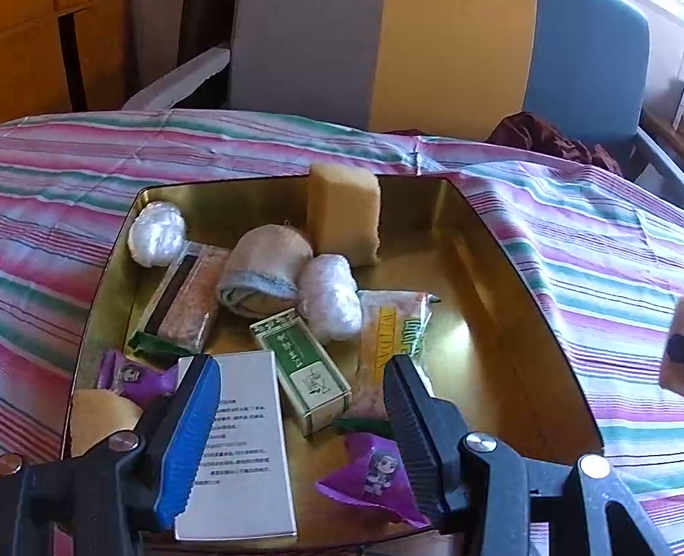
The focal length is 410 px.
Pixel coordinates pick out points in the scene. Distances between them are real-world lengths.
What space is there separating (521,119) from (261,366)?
690 mm

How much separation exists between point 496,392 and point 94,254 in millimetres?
341

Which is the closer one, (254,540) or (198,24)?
(254,540)

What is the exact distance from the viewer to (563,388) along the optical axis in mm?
209

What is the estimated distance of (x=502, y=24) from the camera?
764 millimetres

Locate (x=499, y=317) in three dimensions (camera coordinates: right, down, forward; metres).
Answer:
(0.117, 0.030, 0.286)

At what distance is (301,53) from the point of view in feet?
2.846

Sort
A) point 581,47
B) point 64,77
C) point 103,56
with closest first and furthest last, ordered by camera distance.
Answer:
point 581,47 → point 64,77 → point 103,56

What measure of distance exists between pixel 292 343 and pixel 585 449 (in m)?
0.182

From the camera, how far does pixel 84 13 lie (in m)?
0.800

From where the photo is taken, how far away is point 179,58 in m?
0.976

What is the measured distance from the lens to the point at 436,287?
31.7 cm

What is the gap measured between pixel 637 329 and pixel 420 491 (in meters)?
0.360

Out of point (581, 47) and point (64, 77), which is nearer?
point (581, 47)

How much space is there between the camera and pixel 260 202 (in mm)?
330

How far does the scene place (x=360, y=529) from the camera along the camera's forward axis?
18.4 cm

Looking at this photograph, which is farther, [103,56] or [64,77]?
[103,56]

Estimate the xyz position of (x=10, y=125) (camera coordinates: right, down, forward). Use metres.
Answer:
(-0.583, -0.267, 0.503)

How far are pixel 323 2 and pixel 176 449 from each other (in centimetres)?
99.4

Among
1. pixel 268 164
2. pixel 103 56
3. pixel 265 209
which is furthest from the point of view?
pixel 103 56

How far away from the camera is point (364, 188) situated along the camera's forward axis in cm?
27.4

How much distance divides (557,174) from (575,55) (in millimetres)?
547

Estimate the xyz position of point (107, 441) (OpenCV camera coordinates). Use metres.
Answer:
(-0.049, 0.036, 0.071)
